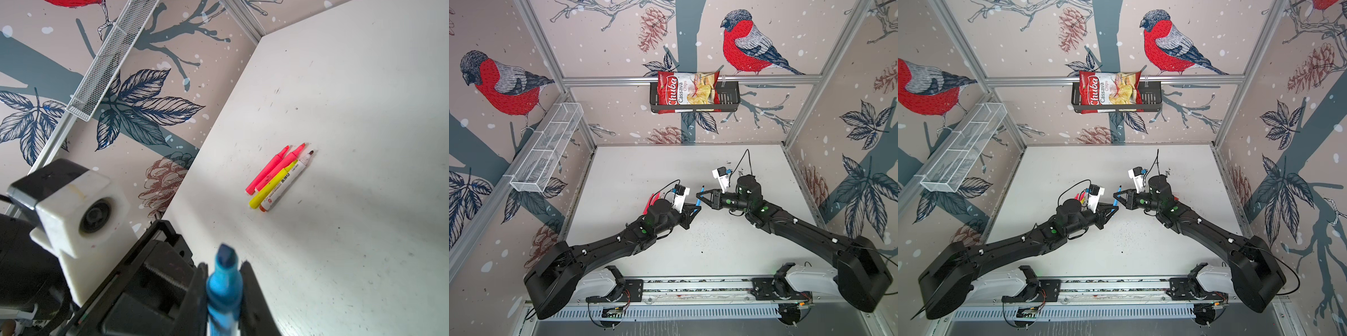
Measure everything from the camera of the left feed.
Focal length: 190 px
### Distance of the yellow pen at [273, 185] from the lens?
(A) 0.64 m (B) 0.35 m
(B)

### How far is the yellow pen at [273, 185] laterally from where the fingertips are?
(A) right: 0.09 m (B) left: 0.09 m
(A)

